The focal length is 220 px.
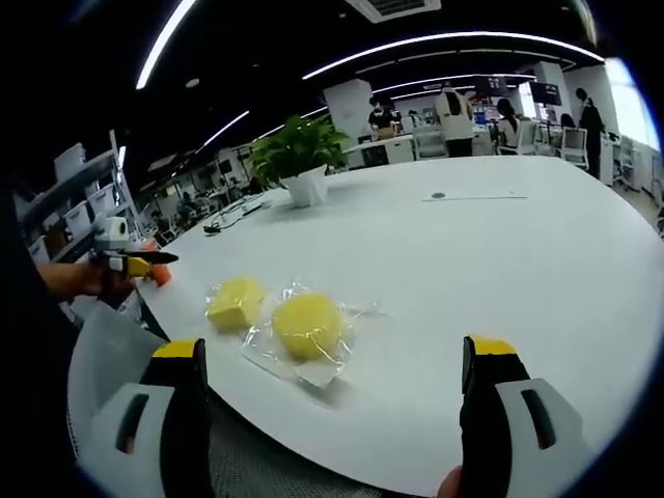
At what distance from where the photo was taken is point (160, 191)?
4.615 metres

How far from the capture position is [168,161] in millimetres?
4434

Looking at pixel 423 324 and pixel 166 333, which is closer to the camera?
pixel 423 324

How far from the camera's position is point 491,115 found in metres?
2.064

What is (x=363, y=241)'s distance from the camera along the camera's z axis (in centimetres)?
44.2

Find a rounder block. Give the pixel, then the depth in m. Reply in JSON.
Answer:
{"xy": [307, 324], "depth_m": 0.226}

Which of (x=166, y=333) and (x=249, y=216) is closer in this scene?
(x=166, y=333)

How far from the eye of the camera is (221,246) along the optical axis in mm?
738

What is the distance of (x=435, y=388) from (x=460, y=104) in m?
2.829

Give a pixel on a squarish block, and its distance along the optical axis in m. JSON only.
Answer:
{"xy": [236, 303], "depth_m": 0.304}

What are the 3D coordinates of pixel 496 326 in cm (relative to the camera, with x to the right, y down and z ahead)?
(17.5, 8.7, 17.5)

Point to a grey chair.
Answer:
[104,358]

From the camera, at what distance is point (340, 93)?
15.077 ft

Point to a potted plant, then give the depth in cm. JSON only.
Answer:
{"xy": [306, 185], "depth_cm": 73.6}

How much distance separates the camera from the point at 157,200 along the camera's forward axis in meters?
4.587

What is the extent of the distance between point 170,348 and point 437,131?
3.444 metres

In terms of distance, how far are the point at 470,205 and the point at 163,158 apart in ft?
21.325

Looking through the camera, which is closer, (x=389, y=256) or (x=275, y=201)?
(x=389, y=256)

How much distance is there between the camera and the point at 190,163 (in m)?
4.995

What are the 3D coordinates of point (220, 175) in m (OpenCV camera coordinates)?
(-3.176, -1.947, 5.361)

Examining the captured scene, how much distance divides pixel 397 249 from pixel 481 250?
148 mm
